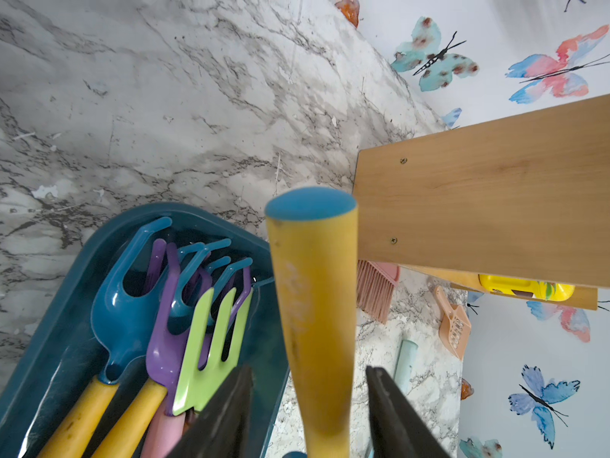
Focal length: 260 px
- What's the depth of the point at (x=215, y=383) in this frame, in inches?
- It's 8.6 in away.
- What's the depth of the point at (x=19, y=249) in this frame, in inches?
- It's 6.6 in away.
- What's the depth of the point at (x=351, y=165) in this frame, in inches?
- It's 14.6 in away.
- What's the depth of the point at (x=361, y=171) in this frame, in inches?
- It's 14.5 in away.
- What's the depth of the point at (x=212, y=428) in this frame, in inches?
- It's 2.5 in away.
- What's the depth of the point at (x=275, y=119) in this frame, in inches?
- It's 11.6 in away.
